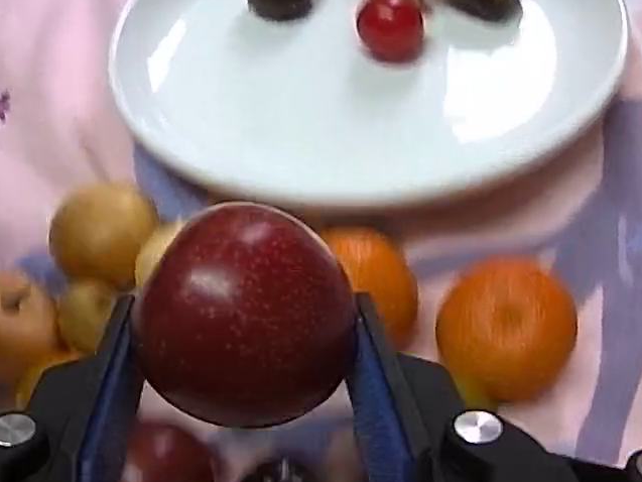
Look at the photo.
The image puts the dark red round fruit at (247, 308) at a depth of 10 cm.
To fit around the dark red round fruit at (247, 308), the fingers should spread 4 cm.
